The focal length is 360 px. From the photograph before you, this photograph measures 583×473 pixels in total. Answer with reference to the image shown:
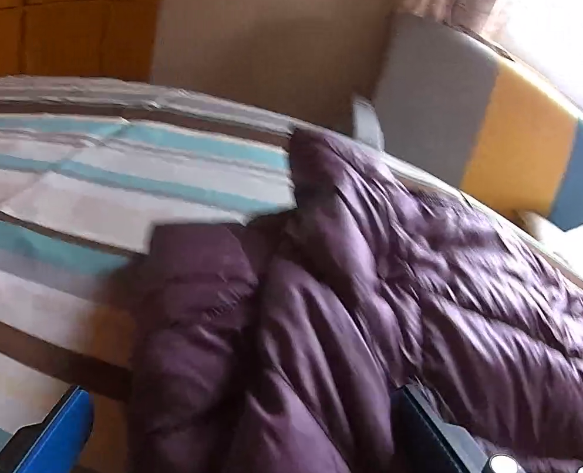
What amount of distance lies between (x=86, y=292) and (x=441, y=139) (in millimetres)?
1142

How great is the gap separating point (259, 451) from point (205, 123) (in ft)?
1.336

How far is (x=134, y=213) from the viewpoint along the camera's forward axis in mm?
245

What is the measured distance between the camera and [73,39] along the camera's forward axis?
0.994m

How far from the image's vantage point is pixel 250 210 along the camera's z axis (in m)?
0.282

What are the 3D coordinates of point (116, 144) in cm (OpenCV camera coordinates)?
(-17.4, -10.0, 33.0)

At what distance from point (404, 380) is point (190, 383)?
0.077 metres

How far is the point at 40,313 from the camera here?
0.155 m

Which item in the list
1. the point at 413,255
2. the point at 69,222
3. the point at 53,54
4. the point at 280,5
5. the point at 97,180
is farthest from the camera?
the point at 280,5

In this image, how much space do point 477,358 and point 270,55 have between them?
1535 millimetres

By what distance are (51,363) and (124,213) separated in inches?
5.22

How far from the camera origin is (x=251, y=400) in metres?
0.097

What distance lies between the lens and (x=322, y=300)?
12.4cm

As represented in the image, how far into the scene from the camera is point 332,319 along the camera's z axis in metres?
0.120

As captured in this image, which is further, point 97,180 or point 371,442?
point 97,180

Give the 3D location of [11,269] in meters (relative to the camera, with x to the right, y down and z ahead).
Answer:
(-0.168, 0.014, 0.169)

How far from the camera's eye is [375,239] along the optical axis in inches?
6.70

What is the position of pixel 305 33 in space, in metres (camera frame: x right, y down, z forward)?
(0.085, -0.846, 1.330)

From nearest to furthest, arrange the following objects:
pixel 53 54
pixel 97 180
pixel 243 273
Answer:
pixel 243 273
pixel 97 180
pixel 53 54

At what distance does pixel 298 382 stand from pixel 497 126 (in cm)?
123.7

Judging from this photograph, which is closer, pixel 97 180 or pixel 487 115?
pixel 97 180

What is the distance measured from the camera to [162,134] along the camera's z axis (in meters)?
0.371

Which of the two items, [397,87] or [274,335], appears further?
[397,87]
